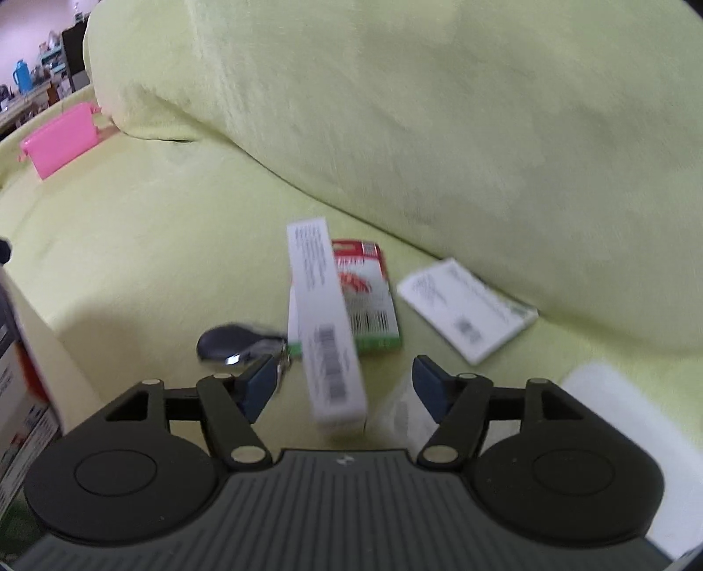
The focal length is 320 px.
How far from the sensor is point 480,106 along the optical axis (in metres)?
0.168

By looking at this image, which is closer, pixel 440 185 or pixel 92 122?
pixel 440 185

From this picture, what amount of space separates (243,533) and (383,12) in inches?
10.01

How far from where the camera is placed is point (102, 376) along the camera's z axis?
0.207 meters

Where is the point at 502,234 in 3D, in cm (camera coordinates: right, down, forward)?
(11.3, -3.4, 21.4)

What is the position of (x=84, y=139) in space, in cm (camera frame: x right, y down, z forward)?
(-67.2, -36.8, 59.1)

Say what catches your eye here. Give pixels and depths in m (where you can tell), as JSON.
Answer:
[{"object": "bright pink basket", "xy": [59, 143]}, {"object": "back cushion", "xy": [439, 131], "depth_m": 0.199}]

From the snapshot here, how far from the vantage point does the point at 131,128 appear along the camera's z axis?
0.600m

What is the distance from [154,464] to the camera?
0.045 meters

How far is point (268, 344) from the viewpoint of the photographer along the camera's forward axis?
0.714 ft

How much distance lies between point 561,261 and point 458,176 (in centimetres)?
9.4

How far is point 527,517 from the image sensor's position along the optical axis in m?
0.034

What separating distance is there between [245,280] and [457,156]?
19.7cm

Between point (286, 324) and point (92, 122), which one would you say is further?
point (92, 122)

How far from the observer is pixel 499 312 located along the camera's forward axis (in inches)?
8.34

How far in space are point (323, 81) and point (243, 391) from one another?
0.795ft

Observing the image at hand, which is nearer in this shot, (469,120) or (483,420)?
(483,420)

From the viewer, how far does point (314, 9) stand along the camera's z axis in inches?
7.59
